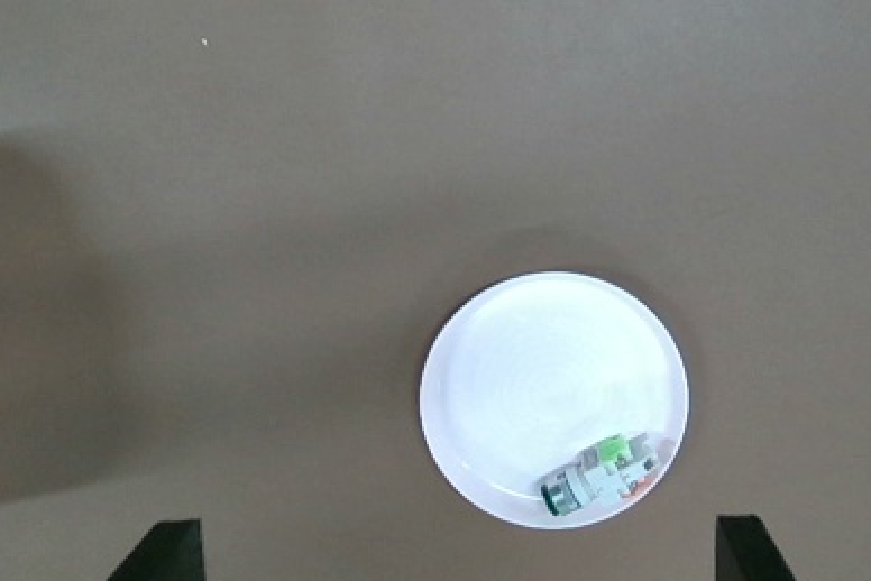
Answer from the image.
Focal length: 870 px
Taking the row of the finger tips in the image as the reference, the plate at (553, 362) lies above it.
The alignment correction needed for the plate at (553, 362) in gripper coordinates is 4.0 centimetres right and 9.1 centimetres down.
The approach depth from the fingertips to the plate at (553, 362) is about 43.5 centimetres.
